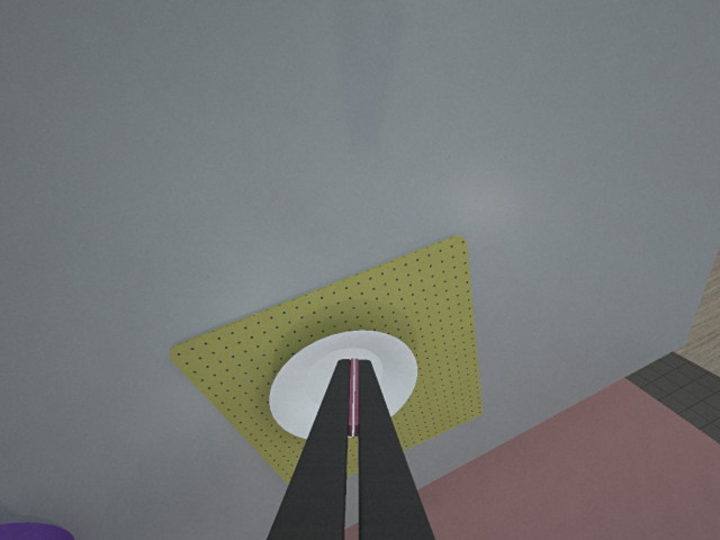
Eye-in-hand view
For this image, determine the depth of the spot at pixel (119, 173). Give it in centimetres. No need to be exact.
About 15 centimetres from the camera.

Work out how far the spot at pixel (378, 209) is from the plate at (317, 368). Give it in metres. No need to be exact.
That's roughly 0.15 metres.

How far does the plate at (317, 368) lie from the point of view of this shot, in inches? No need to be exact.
It's 10 inches away.

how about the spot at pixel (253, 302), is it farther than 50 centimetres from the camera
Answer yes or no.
No.

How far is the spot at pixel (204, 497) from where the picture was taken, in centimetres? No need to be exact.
Depth: 30 centimetres.

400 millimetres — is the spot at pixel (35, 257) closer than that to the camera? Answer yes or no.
Yes.

